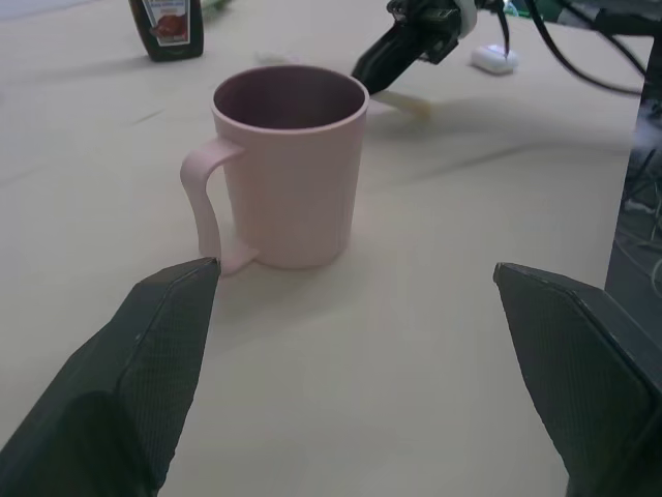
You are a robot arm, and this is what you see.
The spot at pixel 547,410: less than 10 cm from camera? yes
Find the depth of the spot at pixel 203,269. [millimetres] 89 mm
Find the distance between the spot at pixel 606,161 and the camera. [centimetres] 34.8 cm
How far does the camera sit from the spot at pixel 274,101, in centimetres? 23.8 cm
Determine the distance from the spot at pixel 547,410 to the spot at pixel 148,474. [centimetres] 7.2 cm
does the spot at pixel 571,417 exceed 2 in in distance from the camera yes
